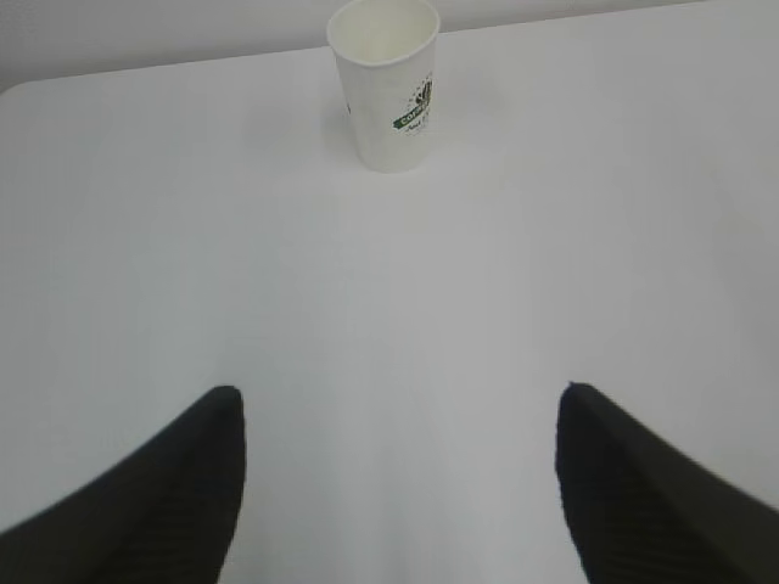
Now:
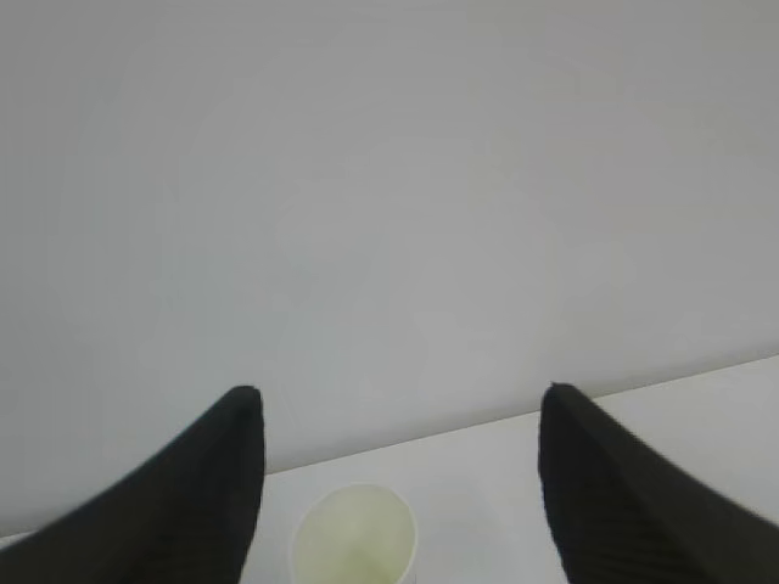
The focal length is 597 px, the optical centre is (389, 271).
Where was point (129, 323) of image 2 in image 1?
out of view
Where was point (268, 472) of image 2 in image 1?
[300, 52]
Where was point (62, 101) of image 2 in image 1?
out of view
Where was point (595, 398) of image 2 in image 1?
[614, 11]
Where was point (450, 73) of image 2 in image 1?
out of view
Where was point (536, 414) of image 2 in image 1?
[554, 18]
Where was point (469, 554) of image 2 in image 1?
[475, 104]
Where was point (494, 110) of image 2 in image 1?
out of view
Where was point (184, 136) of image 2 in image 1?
out of view
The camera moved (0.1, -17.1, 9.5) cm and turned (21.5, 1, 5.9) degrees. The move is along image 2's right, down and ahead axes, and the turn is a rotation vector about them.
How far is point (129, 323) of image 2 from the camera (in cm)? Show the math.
Match in image 1: out of view, so can't triangulate
Depth by eye ≈ 47.5 cm
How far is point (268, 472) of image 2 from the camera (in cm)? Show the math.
Match in image 1: (300, 52)
Lens distortion: small
Without the rotation = (300, 52) rotated by (-21.5, -1, -5.9) degrees = (285, 295)
Shift in y = 295 - 472 = -177 px
Pixels from centre = 295 - 271 = 24 px
Depth = (focal length * move down - pixels from centre * move ahead) / shift = (597 * (-17.1) - 24 * 9.5) / (-177) = (-10208.7 - 228) / (-177) = -10436.7 / (-177) = 59.0 cm
